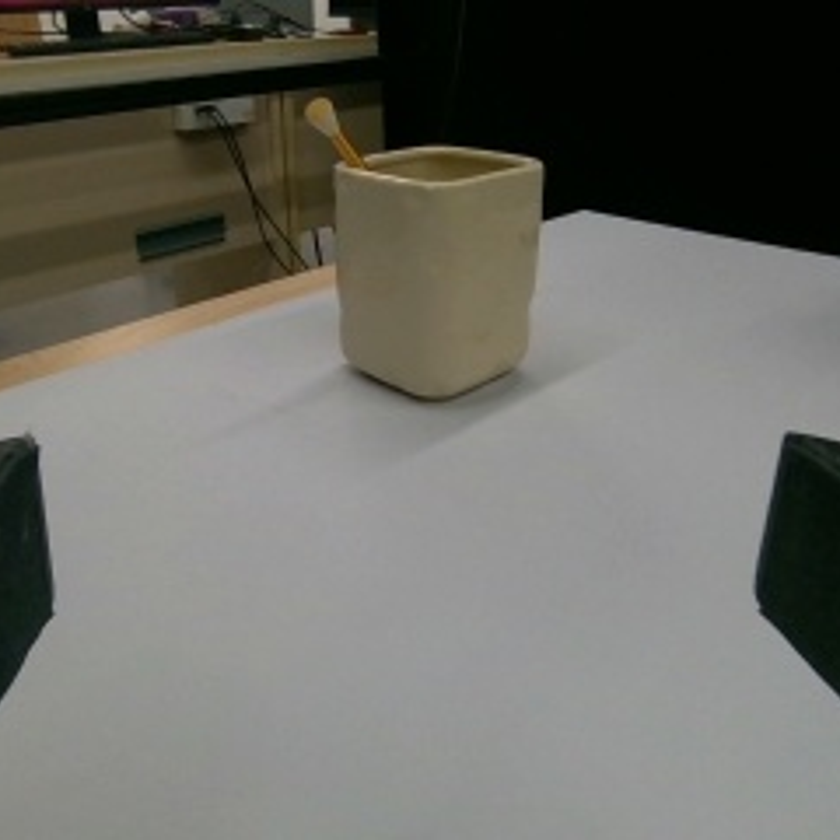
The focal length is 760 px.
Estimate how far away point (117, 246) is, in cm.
153.5
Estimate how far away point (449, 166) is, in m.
0.397
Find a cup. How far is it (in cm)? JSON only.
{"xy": [439, 208], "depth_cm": 32.8}
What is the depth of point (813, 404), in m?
0.361
